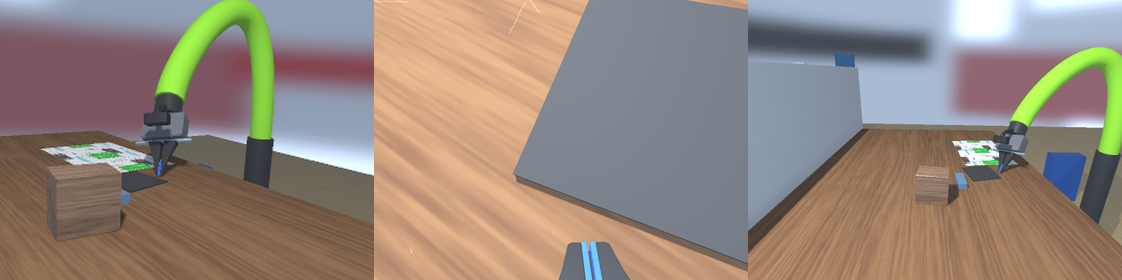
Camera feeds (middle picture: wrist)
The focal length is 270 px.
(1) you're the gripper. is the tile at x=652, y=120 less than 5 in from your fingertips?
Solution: Yes
